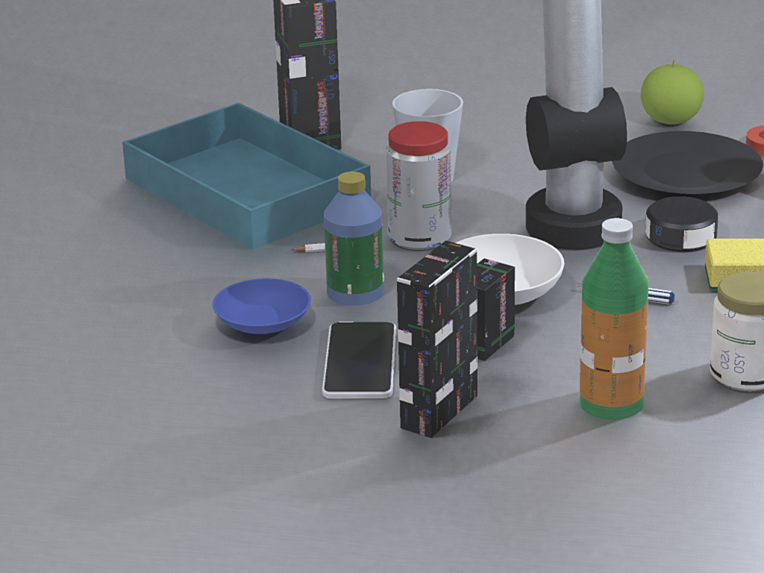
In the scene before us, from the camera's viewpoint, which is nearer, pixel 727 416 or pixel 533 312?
pixel 727 416

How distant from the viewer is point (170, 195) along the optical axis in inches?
100.12

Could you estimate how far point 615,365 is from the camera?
6.724ft

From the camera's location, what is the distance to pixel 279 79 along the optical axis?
2672 mm

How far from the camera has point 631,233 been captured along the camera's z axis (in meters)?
2.008

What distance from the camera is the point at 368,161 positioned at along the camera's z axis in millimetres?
2646

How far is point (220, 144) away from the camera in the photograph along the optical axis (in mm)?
2696

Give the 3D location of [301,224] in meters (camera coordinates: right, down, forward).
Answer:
(-0.097, -0.075, 2.471)

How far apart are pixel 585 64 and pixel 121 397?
25.97 inches

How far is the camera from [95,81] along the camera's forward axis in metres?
2.907

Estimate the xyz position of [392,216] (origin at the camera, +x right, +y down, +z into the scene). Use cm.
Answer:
(1.2, -8.3, 241.6)

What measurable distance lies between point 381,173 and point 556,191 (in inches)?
11.45

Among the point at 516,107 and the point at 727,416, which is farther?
the point at 516,107

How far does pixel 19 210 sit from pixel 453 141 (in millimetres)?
550

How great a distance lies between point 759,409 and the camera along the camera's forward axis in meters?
2.090

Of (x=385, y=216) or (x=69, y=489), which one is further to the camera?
(x=385, y=216)

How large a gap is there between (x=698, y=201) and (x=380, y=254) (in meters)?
0.412
